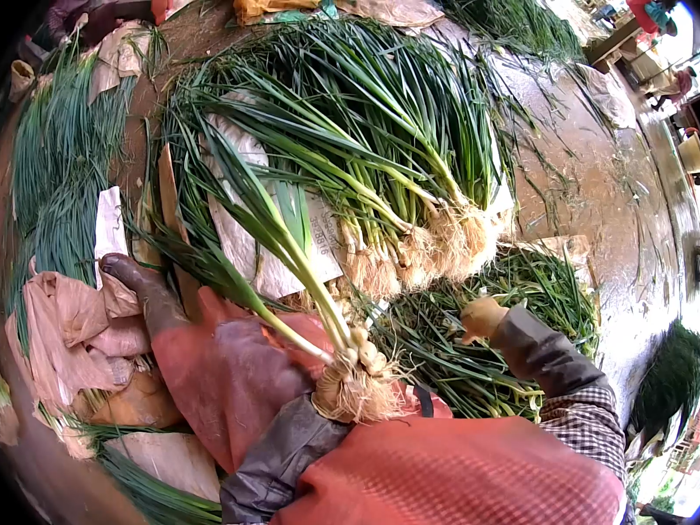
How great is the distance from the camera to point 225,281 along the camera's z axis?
0.46 meters

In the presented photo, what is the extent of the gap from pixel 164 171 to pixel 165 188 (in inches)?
1.86

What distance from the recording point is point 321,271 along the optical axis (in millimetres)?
590

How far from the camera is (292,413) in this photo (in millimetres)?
314

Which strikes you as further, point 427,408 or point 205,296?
point 205,296

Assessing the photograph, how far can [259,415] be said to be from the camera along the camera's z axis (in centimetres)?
33.9

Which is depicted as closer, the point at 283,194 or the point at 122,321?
the point at 283,194

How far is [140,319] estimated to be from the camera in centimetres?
62.5

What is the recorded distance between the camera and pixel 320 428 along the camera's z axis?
0.954 ft

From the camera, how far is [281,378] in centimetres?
35.4

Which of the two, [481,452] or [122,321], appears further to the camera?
[122,321]

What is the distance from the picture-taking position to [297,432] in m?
0.29

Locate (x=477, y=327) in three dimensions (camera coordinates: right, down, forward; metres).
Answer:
(0.236, 0.122, 0.453)

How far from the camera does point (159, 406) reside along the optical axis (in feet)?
1.91

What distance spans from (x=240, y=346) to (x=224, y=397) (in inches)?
3.61

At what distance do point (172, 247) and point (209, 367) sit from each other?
471 millimetres

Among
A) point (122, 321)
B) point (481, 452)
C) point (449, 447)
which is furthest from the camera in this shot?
point (122, 321)

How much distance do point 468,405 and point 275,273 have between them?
24.59 inches

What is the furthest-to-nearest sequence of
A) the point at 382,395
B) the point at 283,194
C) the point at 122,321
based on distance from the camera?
1. the point at 122,321
2. the point at 283,194
3. the point at 382,395

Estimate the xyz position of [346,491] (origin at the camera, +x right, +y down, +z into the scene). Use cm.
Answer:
(-0.7, 22.2, 19.1)

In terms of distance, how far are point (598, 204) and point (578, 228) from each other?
0.989 feet

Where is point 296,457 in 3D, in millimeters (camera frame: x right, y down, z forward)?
(-72, 247, 272)

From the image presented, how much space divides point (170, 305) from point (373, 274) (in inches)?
19.39
